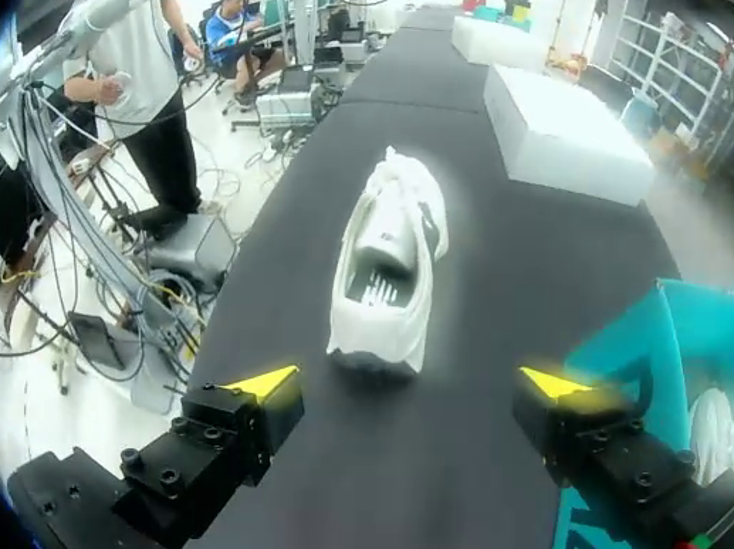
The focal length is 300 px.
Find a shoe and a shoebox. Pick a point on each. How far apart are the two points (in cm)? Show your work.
Shoe: at (395, 239), depth ~ 27.5 cm
Shoebox: at (561, 141), depth ~ 39.4 cm
Difference in the image plane ~ 29.6 cm
Depth difference = 39.4 - 27.5 = 11.9 cm
Total distance = sqrt(difference in the image plane**2 + depth difference**2) = sqrt(29.6**2 + 11.9**2) = 31.9 cm
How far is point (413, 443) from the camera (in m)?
0.237
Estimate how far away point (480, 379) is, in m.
0.278
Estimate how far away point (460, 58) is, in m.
0.923
